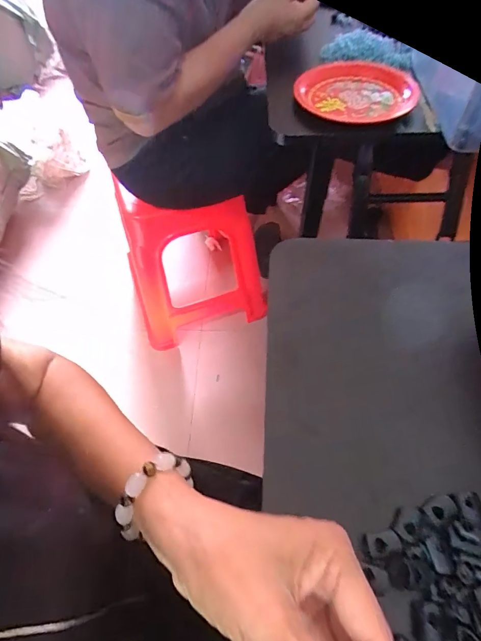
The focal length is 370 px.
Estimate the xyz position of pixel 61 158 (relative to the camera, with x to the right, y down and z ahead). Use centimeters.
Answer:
(-69.5, -63.1, 143.4)

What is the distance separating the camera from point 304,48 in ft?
2.24

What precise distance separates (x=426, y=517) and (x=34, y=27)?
7.301ft

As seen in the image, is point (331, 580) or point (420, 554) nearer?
point (331, 580)

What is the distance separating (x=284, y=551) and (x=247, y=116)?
0.65 meters

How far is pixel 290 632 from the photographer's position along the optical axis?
15.7 cm

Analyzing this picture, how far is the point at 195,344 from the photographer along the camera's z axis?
1.12 metres

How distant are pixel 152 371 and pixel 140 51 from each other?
0.86 metres

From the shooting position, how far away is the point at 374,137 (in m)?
0.51

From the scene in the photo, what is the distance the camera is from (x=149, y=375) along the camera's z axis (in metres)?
1.14

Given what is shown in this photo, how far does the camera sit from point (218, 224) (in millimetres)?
852

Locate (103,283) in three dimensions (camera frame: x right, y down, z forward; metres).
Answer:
(-0.604, -0.163, 1.623)

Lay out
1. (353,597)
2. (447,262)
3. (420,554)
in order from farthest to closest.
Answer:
(447,262) > (420,554) > (353,597)

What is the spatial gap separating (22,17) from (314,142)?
1858 mm

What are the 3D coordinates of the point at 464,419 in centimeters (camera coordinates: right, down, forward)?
(22.5, 10.0, 37.1)

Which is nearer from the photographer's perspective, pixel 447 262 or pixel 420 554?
pixel 420 554

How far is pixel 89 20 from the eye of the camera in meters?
0.43

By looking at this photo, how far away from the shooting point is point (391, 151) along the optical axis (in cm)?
55.4

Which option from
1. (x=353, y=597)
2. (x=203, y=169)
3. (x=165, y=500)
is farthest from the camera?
(x=203, y=169)

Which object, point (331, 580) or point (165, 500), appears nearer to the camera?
point (331, 580)

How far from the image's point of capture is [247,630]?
15.9cm

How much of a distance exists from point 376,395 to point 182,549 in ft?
0.85

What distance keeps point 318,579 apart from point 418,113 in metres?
0.53
